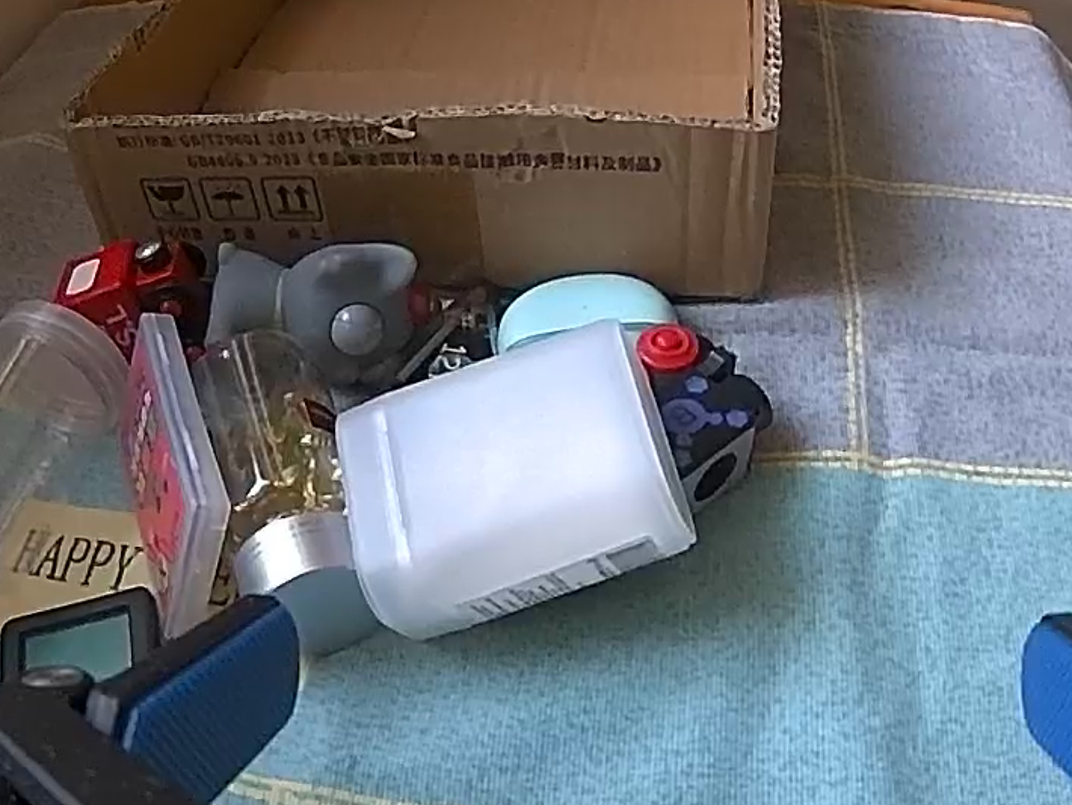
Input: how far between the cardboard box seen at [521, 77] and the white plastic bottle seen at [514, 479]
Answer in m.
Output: 0.261 m
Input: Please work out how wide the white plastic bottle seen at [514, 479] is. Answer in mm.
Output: 85 mm
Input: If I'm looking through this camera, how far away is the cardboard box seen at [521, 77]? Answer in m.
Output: 0.490 m
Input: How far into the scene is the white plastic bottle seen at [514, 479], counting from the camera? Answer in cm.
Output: 28.1 cm
